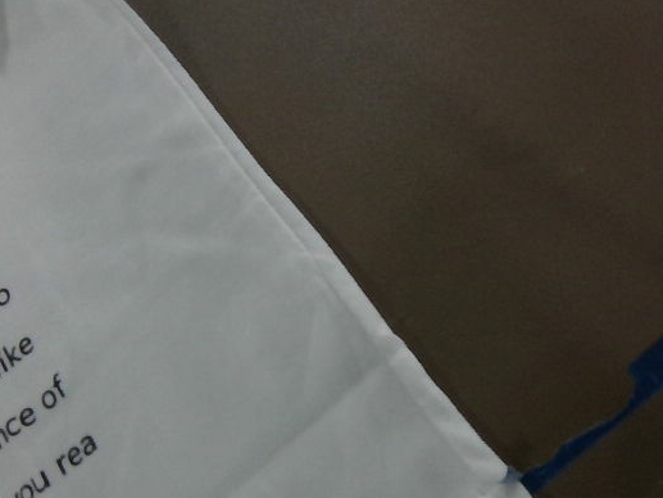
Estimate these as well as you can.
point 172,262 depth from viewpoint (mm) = 213
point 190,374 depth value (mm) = 202
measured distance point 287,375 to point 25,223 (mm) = 123
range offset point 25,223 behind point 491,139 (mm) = 43
